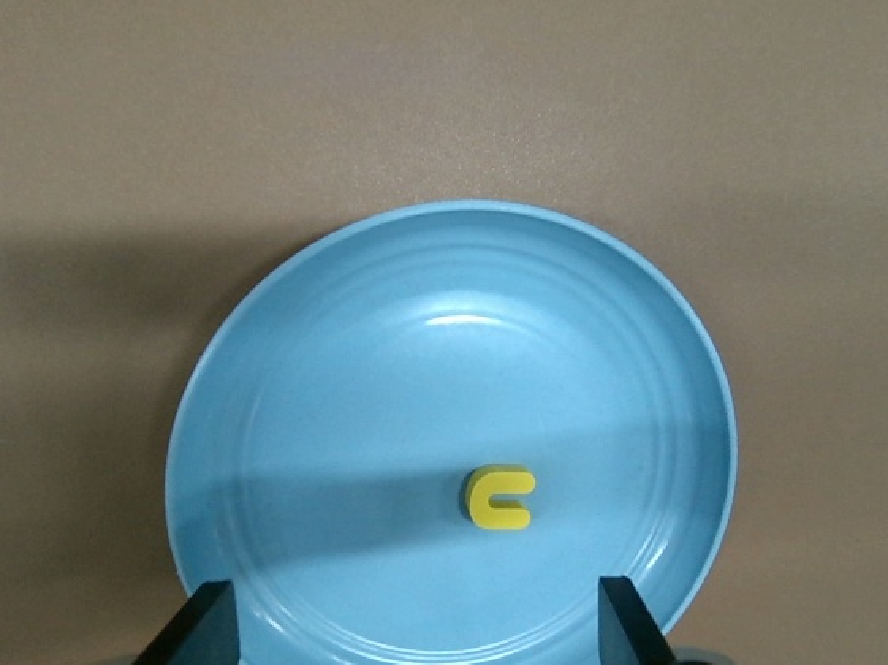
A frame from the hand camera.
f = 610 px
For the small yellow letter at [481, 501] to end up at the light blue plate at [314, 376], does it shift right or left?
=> left
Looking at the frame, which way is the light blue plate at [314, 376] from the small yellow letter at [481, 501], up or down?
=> up
